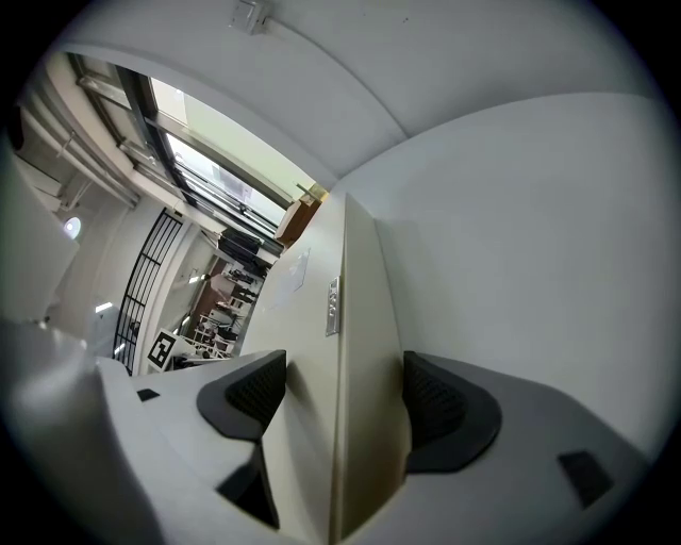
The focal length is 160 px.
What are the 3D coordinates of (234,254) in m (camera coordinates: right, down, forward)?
(-1.943, -0.353, 2.651)

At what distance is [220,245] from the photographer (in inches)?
97.42

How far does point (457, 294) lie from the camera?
99mm

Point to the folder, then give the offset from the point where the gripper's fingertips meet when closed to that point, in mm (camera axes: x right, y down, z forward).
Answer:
[356, 318], offset (17, -27, -17)

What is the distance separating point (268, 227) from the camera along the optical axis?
6.950ft

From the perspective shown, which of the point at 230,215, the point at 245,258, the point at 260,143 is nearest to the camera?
the point at 260,143

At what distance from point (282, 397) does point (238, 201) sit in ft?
7.757

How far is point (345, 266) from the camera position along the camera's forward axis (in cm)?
10.3

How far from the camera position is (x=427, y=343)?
9.9cm

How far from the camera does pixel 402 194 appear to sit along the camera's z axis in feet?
0.681

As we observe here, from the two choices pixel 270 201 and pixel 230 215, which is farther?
pixel 230 215

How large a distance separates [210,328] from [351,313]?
5.349m

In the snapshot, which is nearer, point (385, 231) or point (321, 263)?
point (321, 263)

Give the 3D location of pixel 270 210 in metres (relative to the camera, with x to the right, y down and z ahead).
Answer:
(-0.810, -0.750, 1.728)

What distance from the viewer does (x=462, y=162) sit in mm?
143

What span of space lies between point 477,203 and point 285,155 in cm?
62.1

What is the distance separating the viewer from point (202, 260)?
398.4 centimetres

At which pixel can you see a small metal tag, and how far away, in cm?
(332, 308), 9.5 cm

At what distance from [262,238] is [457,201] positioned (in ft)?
10.461
